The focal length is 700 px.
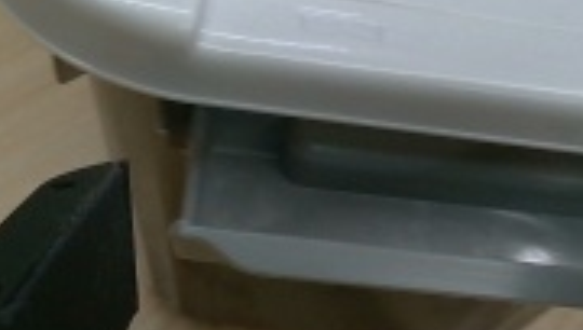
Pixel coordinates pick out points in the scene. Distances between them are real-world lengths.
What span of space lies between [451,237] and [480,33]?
0.04 metres

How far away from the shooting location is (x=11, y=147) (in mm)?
243

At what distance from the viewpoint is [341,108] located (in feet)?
0.30

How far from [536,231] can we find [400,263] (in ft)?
0.09

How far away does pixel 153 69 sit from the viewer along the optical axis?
9.3cm

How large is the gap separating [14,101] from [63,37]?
17.3 cm

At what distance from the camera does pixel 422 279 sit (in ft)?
0.44

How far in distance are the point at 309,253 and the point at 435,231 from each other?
0.94 inches

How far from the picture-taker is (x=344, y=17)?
0.313ft

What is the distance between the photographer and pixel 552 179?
0.12 metres

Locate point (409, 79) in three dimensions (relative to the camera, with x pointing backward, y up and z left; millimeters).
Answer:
(-103, 13, -18)

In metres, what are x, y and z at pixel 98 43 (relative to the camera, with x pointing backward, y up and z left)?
(-0.098, 0.017, 0.026)

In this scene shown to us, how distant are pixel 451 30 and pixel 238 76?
2.9cm

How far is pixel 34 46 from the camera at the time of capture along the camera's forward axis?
0.897 feet

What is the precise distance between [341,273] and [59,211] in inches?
2.56

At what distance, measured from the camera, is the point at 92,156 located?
245mm

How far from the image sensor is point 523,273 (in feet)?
0.40

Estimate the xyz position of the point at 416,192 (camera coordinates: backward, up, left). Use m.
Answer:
(-0.131, -0.005, -0.024)
